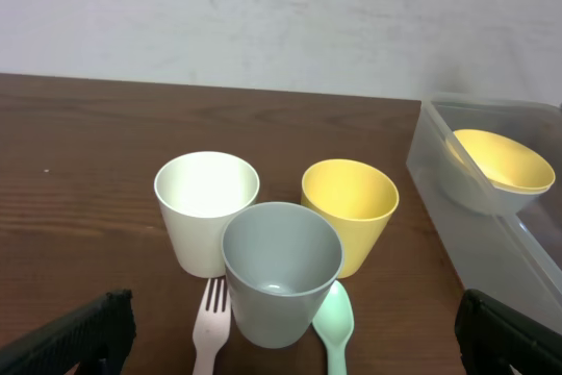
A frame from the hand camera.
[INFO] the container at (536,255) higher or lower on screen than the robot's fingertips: higher
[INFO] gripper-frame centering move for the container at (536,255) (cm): 16 right, 6 down
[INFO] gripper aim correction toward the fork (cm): 6 left, 13 down
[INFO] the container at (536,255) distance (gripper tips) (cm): 20
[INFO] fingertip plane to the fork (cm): 11
